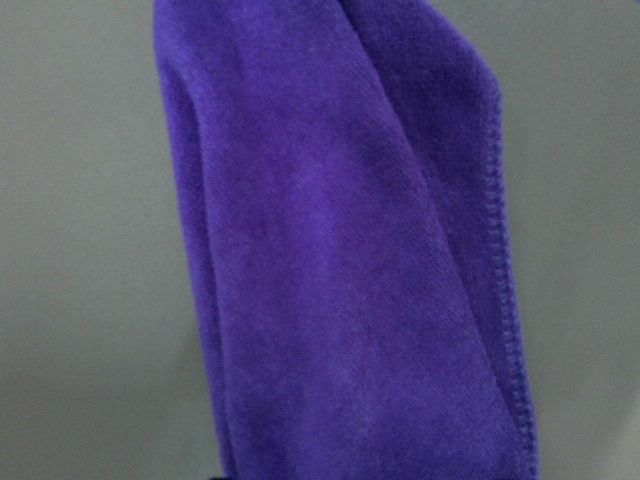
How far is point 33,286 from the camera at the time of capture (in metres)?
0.150

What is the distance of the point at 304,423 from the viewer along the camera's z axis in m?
0.135

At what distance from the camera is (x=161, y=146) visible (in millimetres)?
148

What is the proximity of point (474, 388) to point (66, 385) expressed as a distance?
131mm

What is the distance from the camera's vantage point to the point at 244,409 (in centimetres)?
13.6

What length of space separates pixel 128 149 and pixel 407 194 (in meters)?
0.089

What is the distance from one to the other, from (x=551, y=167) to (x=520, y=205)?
16 millimetres

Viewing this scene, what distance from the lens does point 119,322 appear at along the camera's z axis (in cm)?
15.1

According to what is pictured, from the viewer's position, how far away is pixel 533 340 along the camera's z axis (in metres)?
0.153

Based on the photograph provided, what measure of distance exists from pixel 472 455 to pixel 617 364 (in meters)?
0.059

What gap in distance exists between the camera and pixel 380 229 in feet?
0.454

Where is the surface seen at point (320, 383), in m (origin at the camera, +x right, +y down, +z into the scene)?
(0.000, 0.042, 0.135)

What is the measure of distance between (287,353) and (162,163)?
72 millimetres

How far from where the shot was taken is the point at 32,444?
15.2cm

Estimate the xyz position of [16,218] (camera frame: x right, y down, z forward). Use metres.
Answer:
(-0.098, -0.006, 0.148)

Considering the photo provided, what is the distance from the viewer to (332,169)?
0.138 metres

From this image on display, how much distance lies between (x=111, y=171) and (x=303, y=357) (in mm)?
85

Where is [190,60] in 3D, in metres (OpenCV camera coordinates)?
(-0.037, -0.051, 0.133)
